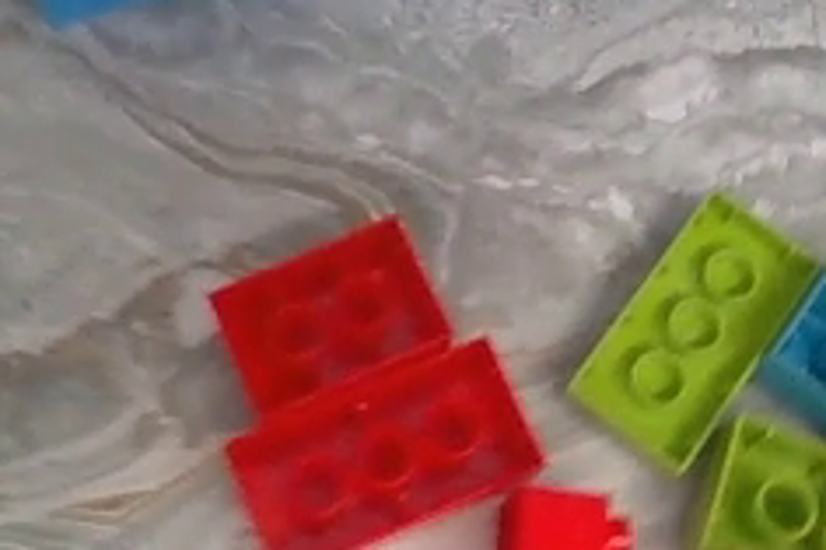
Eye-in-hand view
Q1. Let me know whether the lime brick @ (659, 380) exceeds 60 mm in width.
(a) Yes (b) No
A1. b

Q2. Measure the red lego @ (565, 541) to the lime brick @ (659, 380), straight line.
(a) 54 mm (b) 115 mm (c) 242 mm (d) 26 mm
A2. a

